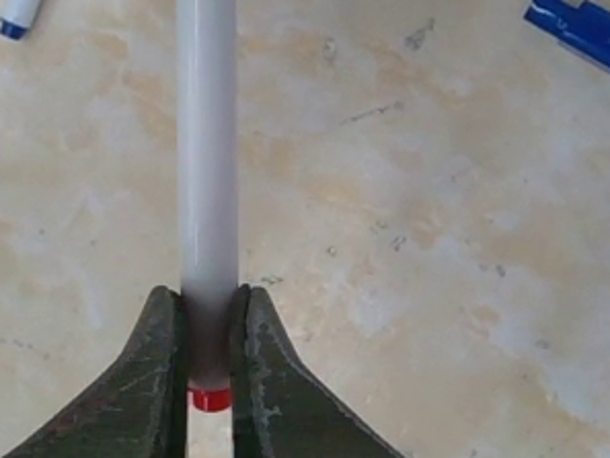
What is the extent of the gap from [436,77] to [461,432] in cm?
9.8

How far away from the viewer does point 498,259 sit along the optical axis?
0.24m

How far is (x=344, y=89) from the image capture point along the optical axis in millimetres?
253

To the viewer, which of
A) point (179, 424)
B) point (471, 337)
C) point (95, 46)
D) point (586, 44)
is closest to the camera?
point (179, 424)

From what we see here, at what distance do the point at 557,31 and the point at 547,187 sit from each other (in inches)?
1.63

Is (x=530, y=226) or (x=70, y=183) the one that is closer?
(x=530, y=226)

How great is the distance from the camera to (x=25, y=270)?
0.918 ft

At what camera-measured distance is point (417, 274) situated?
25.1 cm

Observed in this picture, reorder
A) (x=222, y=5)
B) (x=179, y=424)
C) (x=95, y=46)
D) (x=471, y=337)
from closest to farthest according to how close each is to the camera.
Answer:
1. (x=179, y=424)
2. (x=222, y=5)
3. (x=471, y=337)
4. (x=95, y=46)

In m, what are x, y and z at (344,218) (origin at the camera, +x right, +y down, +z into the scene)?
(0.011, -0.003, 0.255)

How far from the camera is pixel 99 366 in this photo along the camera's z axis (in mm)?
275

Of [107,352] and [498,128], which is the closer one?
[498,128]

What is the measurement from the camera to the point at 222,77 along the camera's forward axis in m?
0.13

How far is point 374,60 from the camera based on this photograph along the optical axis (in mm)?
251

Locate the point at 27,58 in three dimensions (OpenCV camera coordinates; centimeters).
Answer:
(-8.9, -5.4, 27.6)

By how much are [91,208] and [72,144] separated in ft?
0.07

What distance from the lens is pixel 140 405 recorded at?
0.305 feet

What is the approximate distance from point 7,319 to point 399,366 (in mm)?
126

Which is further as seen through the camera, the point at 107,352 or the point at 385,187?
the point at 107,352

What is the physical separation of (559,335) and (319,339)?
0.07 m

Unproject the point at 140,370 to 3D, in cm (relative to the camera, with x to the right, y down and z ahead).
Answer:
(-1.9, 1.6, 10.3)

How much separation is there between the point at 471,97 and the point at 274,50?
0.190ft

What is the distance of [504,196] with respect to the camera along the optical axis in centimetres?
24.4
